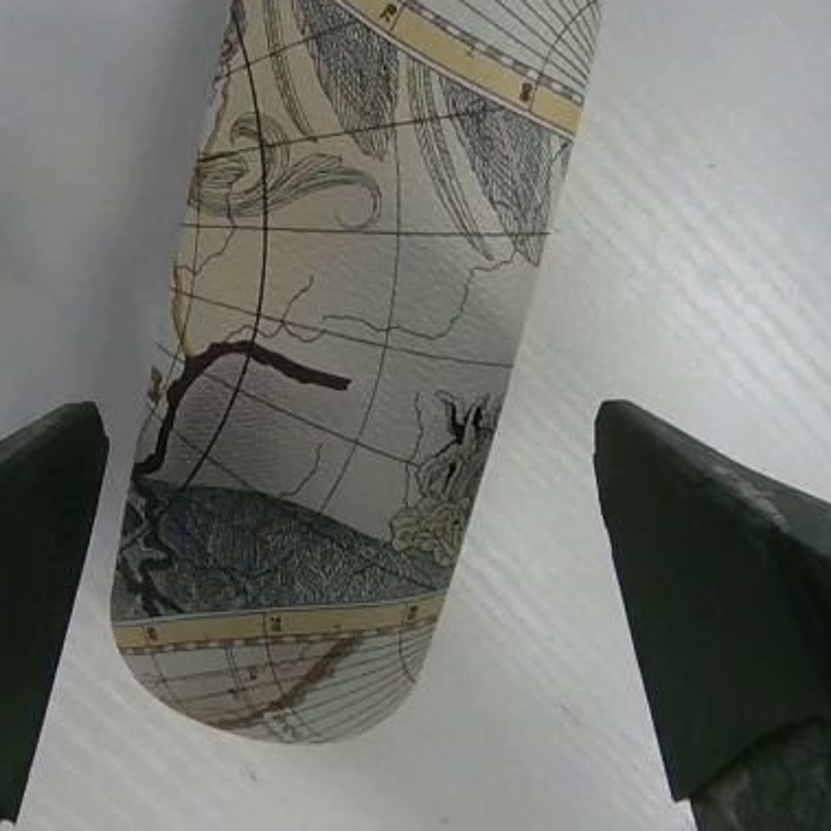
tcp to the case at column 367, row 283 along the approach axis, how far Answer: 7 mm.
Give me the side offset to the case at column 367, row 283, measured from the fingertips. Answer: 4 mm right.
